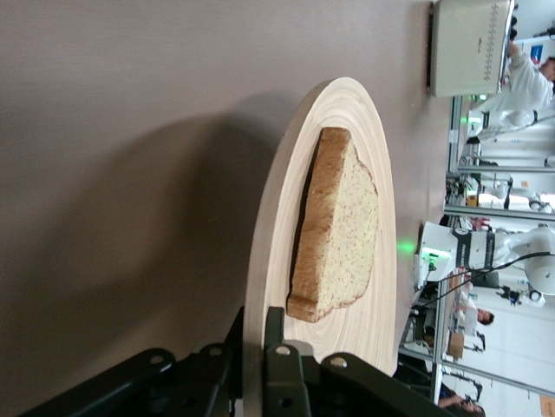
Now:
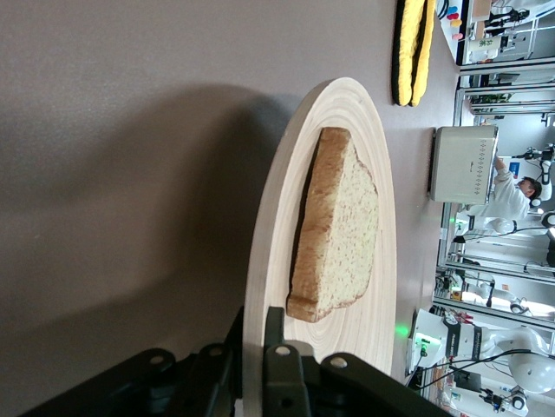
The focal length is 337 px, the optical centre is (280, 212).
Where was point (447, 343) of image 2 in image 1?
[457, 254]
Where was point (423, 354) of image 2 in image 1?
[432, 269]
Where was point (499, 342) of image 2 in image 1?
[515, 247]
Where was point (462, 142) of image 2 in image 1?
[467, 14]
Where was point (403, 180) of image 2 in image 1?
[386, 71]
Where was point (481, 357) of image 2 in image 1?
[495, 265]
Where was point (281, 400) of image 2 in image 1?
on the gripper
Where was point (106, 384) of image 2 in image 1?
on the gripper
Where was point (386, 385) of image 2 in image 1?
on the gripper
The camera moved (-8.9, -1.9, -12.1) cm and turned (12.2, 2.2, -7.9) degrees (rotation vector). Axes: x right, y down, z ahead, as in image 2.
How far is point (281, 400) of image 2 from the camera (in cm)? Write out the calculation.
Match in image 1: it moves with the camera, so can't triangulate
Depth ≈ 8.6 cm
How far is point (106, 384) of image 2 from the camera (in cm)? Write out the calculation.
Match in image 1: it moves with the camera, so can't triangulate
Depth ≈ 9.9 cm
